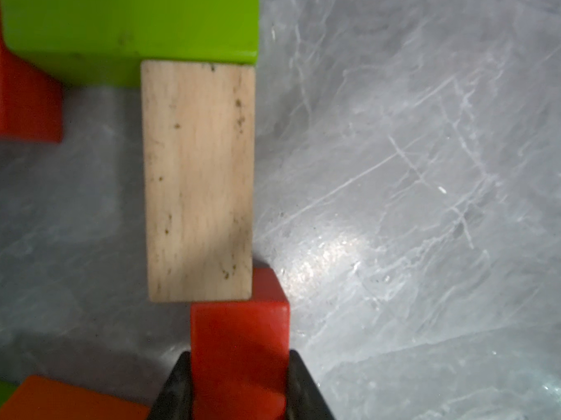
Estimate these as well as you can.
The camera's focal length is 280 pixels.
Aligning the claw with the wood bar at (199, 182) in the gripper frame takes 1.3 centimeters to the left and 6.1 centimeters up.
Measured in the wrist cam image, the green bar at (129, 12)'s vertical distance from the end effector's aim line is 9.8 centimeters up.
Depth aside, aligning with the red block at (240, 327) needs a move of 0.2 centimeters to the left and 2.4 centimeters up.
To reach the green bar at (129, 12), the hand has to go left.
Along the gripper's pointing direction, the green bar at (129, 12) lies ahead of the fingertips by 1.6 centimeters.
